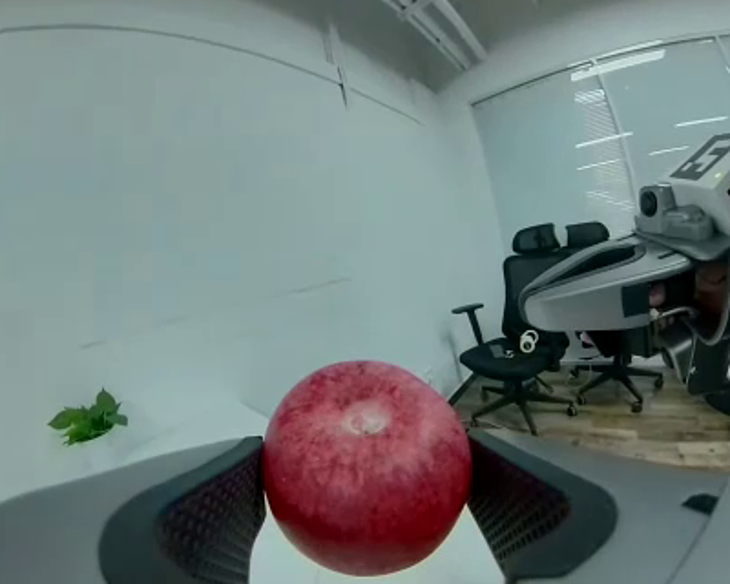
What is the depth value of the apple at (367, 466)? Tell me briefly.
About 5.9 cm.

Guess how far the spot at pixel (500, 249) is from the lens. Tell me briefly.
218.0 cm or so.

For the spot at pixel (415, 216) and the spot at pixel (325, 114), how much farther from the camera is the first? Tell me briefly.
45.0 cm.

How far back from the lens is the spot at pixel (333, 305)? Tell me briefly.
Roughly 113.7 cm.

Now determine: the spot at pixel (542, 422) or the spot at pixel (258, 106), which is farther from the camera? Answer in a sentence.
I'd go with the spot at pixel (542, 422).

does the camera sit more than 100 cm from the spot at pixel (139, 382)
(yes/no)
no

